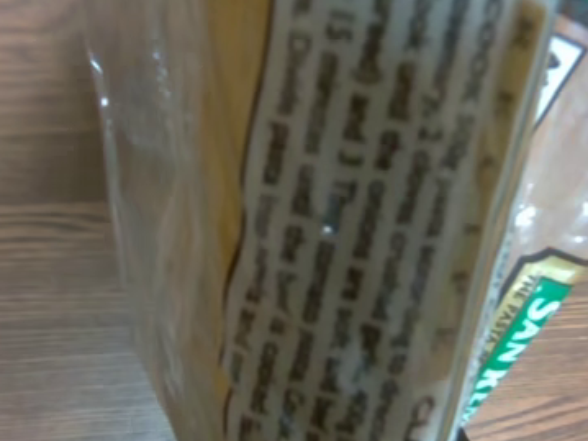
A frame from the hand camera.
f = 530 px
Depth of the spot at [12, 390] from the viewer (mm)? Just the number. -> 340
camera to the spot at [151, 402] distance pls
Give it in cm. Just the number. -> 35.2
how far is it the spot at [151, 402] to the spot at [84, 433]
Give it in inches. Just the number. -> 1.9
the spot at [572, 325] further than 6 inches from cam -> Yes.
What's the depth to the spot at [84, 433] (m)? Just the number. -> 0.351
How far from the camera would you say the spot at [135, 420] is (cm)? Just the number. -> 35.3
